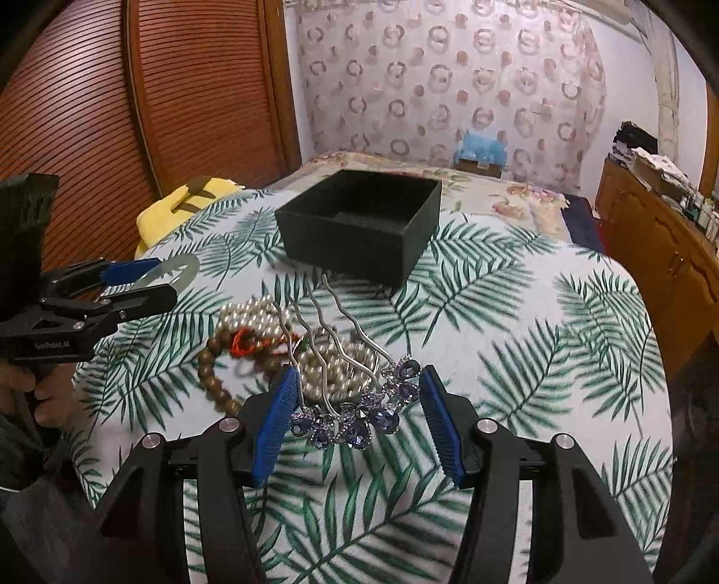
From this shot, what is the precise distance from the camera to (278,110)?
1.120 metres

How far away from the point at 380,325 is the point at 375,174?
19.1 centimetres

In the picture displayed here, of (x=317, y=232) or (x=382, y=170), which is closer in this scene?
(x=317, y=232)

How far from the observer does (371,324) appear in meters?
0.213

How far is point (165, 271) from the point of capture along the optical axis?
0.584ft

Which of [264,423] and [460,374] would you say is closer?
[264,423]

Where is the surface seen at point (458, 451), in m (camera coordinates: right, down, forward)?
(0.028, 0.042, 0.067)

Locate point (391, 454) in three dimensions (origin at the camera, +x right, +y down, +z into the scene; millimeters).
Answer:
(19, 87, 142)

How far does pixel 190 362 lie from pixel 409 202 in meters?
0.276

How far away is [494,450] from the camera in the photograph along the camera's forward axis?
61 millimetres

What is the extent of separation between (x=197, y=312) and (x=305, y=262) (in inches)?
4.73

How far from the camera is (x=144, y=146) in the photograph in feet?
1.980

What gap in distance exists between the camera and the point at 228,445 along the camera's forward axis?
0.067 meters

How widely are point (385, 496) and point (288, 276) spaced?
0.209 m

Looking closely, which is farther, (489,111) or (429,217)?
(489,111)

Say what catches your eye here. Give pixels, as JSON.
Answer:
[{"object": "wooden bead bracelet", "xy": [211, 373]}]

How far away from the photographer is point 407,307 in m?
0.222

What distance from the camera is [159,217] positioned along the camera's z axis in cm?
55.0
